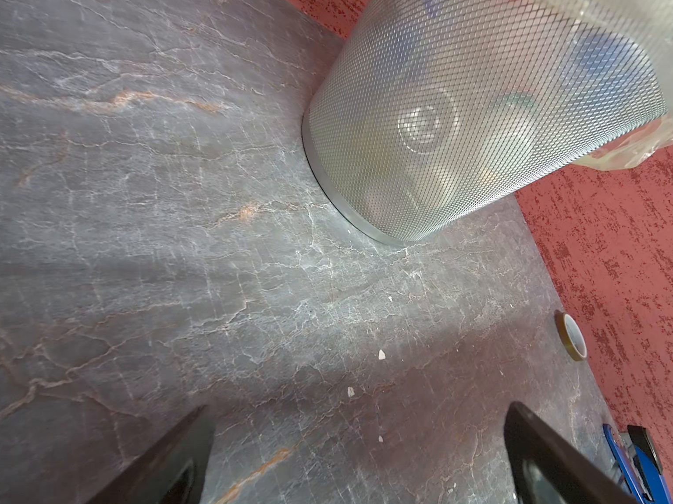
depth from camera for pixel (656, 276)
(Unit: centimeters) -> Depth: 55.9 centimeters.
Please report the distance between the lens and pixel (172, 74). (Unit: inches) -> I'd estimate 10.4 inches.
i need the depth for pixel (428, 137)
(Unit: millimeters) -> That's 240 millimeters.
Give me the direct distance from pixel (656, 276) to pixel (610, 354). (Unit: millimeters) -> I'd say 181 millimeters.
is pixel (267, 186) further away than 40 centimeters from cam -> No.
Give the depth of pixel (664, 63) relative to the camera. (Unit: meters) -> 0.142 meters from the camera.
